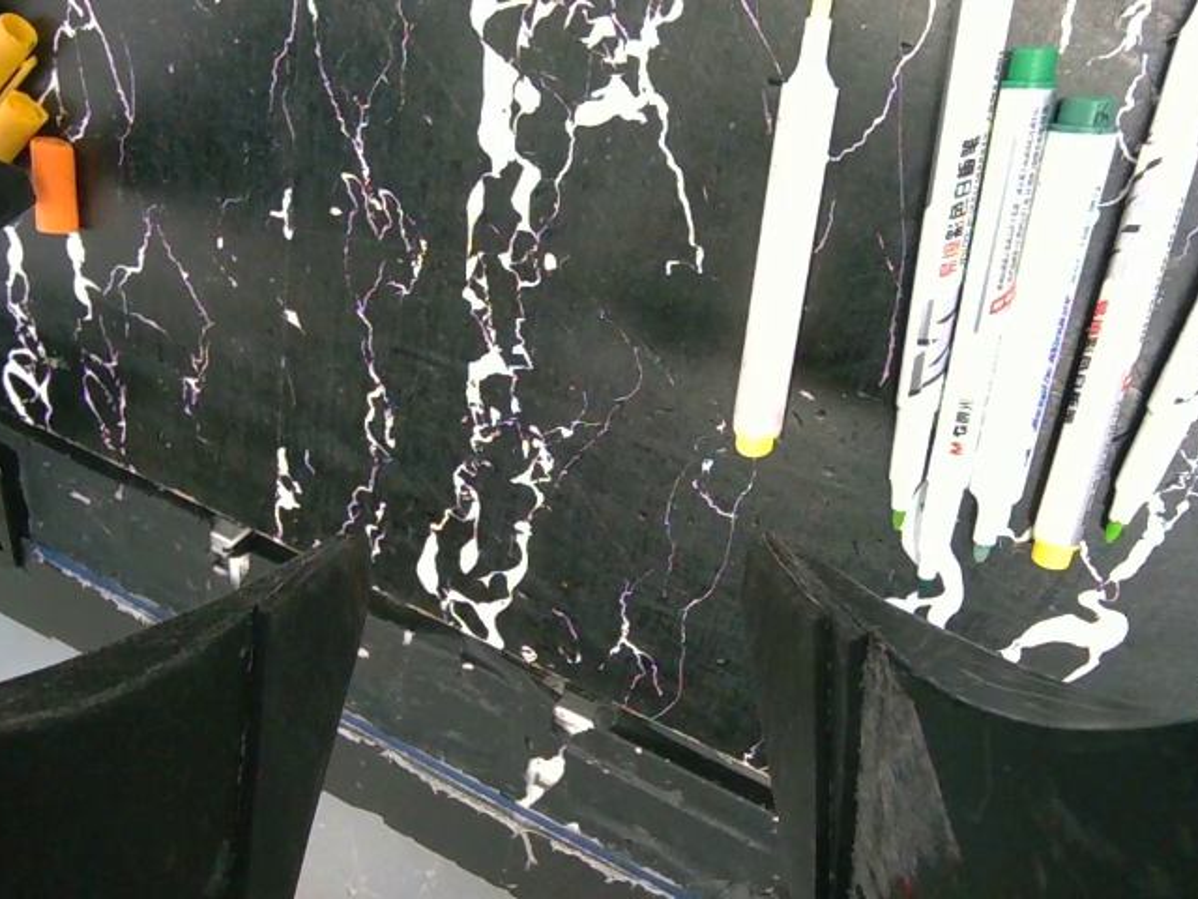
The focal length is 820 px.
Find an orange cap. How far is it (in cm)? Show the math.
Pixel: (53, 176)
Edge pixels: (51, 136), (57, 233)
Apparent span = sqrt((57 - 51)^2 + (233 - 136)^2) = 97 px
Actual span ≈ 3.2 cm
Distance = focal length * actual span / apparent span = 820 * 3.2 / 97 = 27.1 cm
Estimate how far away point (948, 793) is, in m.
0.069
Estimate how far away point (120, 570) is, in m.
0.373
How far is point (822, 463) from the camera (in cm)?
22.3
